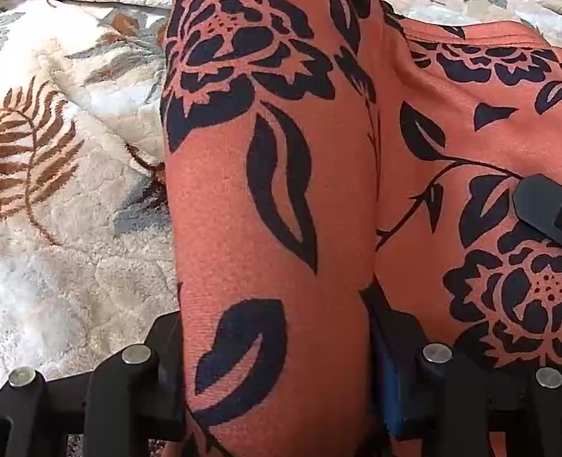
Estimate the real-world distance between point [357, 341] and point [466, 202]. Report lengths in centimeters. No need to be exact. 7cm or so.
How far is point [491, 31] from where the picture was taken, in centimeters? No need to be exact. It's roughly 16cm from the lens.
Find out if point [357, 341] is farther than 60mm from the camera Yes.
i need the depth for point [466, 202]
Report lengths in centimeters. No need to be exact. Roughly 13cm.
